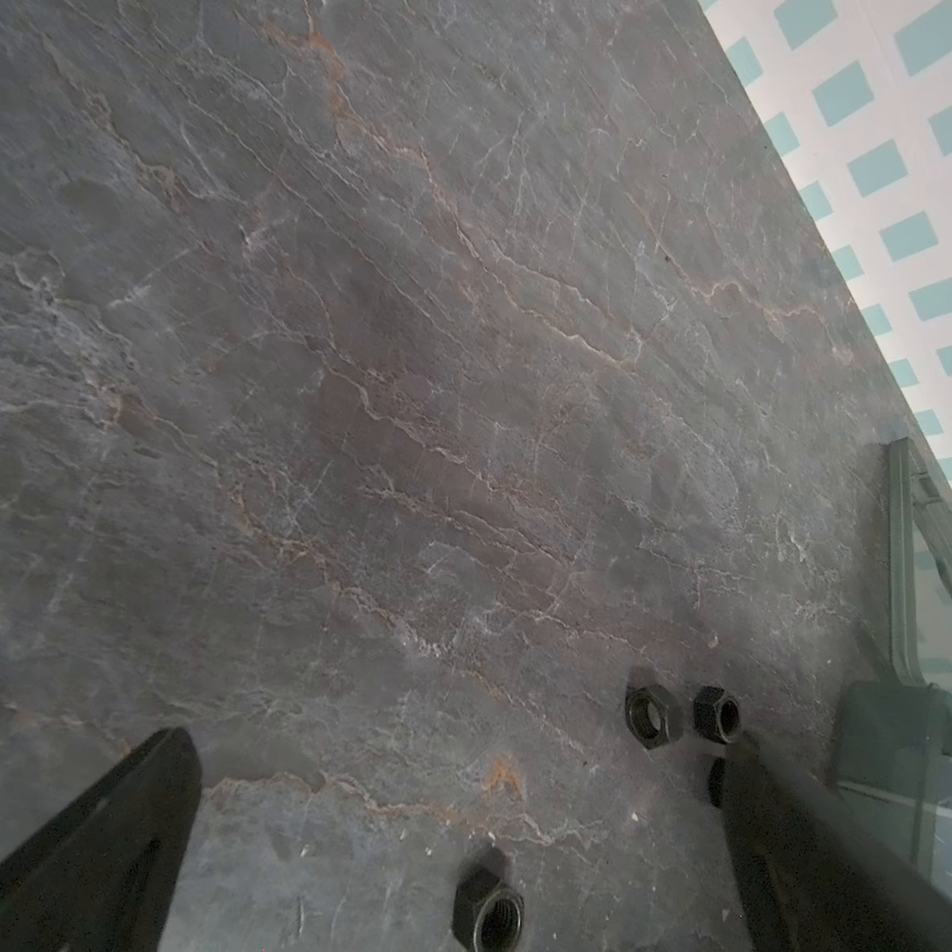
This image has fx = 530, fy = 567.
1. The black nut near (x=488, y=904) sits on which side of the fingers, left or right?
right
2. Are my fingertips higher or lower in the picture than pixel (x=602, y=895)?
higher
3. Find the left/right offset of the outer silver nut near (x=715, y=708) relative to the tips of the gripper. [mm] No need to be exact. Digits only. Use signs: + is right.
124
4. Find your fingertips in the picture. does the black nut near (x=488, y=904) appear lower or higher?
lower
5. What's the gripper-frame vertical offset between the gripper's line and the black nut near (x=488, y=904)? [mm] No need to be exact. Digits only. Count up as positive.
-106
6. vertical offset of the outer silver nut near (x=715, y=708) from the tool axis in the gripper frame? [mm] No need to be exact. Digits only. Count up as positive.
-119
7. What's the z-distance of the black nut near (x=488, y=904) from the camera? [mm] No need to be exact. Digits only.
168
